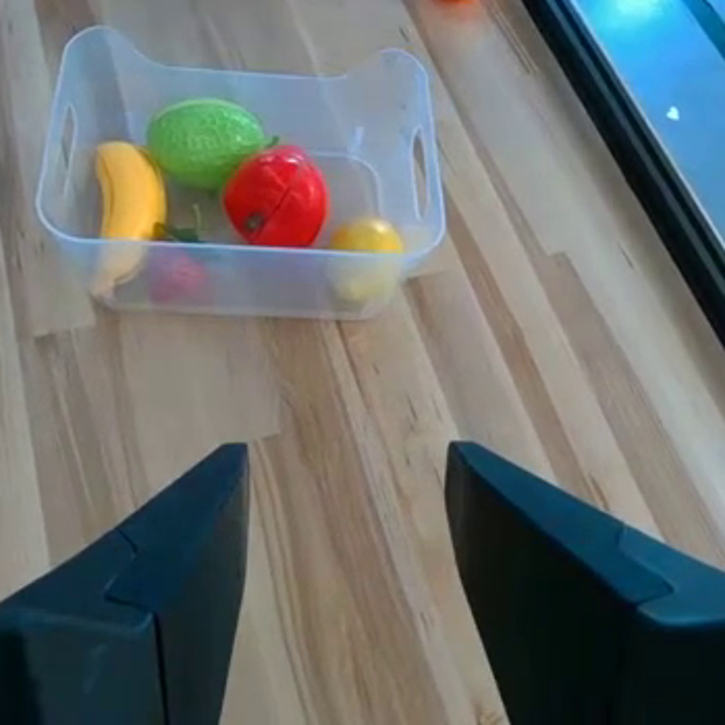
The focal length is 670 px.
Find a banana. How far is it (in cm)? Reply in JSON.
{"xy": [129, 179], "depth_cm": 37.8}
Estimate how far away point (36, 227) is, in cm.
40.2
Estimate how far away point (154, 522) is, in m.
0.077
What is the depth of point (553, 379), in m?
0.396
